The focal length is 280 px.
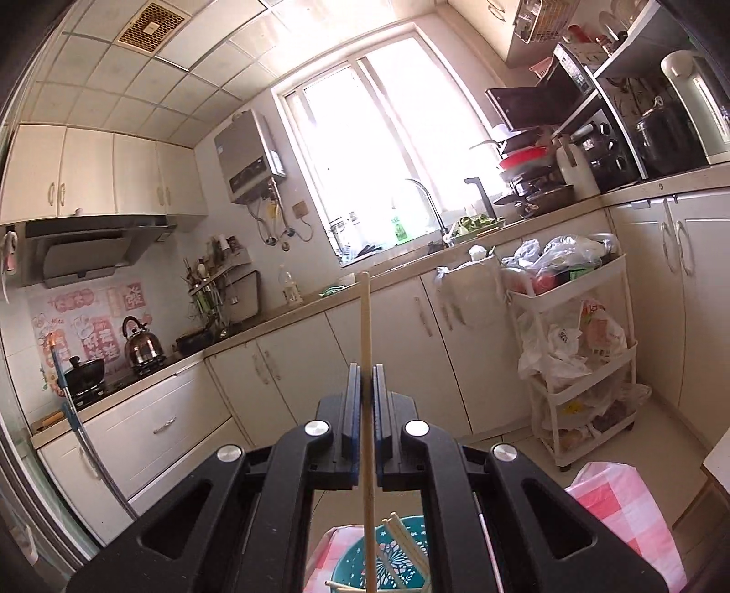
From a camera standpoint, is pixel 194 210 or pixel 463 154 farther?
pixel 194 210

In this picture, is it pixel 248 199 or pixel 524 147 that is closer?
pixel 524 147

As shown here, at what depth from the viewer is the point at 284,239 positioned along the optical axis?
5.191ft

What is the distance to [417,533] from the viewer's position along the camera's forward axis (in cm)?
20.8

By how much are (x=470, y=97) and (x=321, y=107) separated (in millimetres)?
935

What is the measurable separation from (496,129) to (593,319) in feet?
3.153

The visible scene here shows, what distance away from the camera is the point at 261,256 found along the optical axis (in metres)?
1.638

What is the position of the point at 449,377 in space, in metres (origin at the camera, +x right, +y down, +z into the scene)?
(0.295, 0.259, 0.952)

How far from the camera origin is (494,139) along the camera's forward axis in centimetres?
111.4

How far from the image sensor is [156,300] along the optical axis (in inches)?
59.86

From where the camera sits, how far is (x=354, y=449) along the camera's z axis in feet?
0.248

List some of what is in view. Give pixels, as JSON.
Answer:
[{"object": "teal basket", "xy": [402, 554]}]

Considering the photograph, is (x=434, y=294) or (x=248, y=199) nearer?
(x=434, y=294)

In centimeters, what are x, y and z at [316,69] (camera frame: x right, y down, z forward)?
(-34.8, -162.1, 139.5)

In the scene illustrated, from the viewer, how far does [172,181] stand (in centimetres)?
141.5

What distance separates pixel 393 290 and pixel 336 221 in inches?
31.08

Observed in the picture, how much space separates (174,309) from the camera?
5.402 feet

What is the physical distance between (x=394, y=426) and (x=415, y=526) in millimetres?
221
